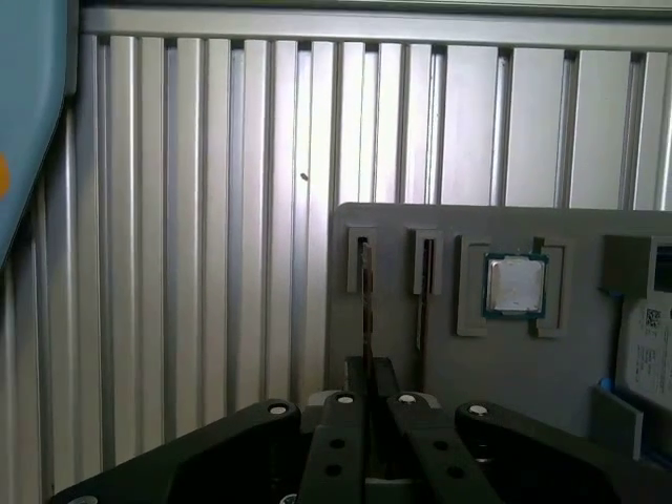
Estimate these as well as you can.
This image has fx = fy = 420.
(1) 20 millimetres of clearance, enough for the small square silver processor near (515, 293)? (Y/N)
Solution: N
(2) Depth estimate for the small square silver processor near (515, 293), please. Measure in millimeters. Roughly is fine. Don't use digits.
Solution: two hundred thirty-six millimetres
